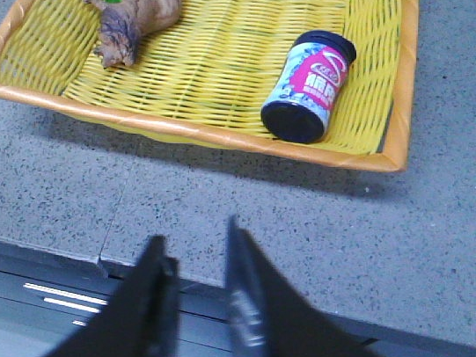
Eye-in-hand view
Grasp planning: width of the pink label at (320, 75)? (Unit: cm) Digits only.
3.4
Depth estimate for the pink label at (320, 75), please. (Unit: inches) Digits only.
12.2
